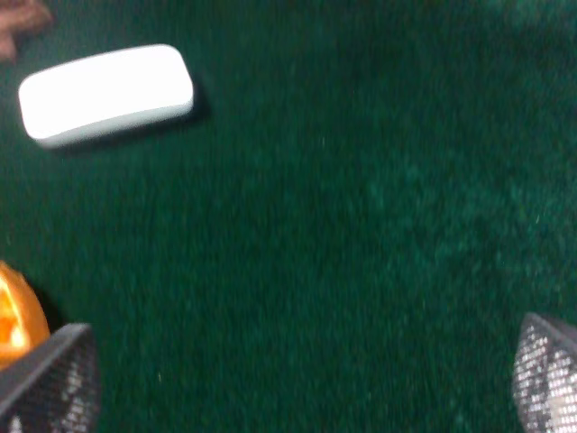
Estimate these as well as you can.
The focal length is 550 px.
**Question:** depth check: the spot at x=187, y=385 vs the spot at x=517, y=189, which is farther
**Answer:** spot at x=517, y=189

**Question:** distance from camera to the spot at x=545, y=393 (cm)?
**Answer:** 10.3

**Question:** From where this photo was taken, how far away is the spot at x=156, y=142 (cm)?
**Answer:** 44.5

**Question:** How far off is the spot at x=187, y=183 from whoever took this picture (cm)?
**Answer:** 42.5

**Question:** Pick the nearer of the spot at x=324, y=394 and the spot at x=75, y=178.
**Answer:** spot at x=324, y=394

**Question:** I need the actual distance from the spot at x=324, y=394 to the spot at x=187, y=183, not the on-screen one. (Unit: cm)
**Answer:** 18.7

